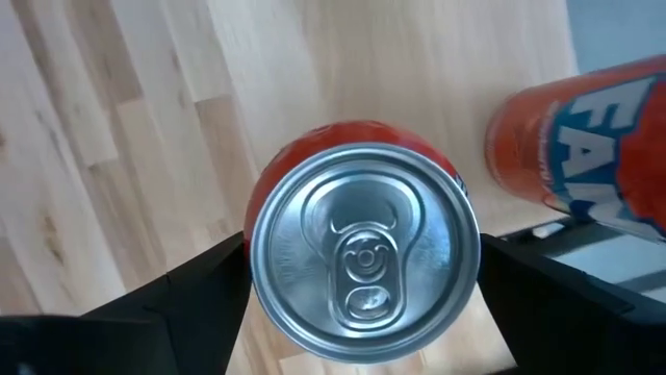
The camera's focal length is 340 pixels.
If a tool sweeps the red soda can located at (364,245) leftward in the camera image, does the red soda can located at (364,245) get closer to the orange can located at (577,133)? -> no
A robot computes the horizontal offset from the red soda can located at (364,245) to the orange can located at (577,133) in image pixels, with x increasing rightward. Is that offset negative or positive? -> positive
